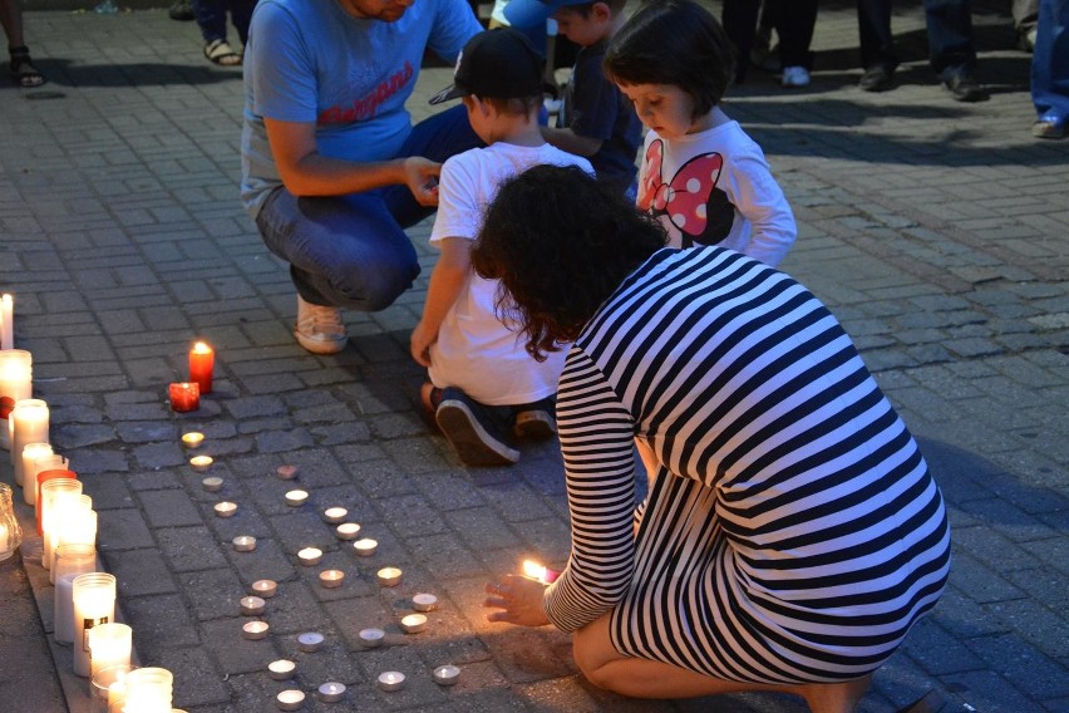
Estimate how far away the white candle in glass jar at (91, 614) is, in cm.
309.0
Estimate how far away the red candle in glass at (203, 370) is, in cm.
458.2
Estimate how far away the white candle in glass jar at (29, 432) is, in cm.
396.5
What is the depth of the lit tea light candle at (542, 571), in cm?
353.5
